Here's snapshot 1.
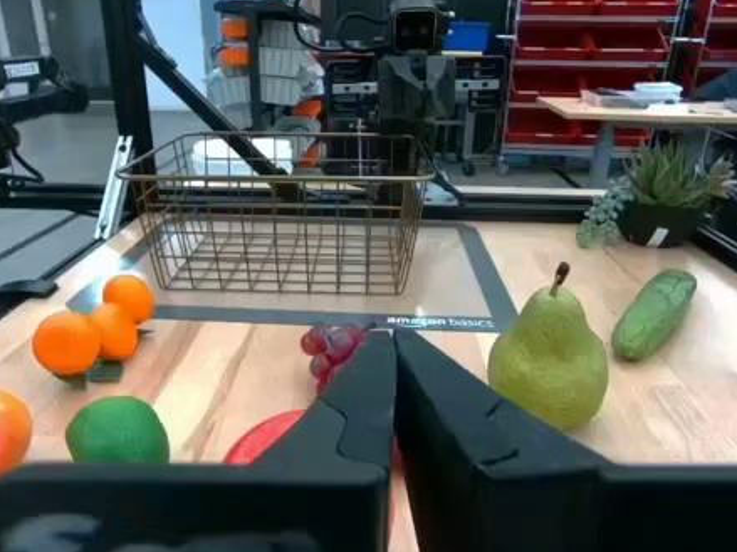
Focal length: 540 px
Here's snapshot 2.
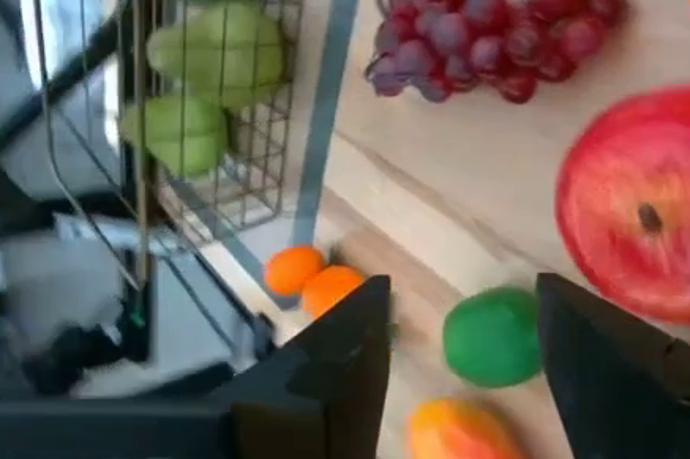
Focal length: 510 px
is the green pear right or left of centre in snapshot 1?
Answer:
Right
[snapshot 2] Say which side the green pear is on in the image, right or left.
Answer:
Left
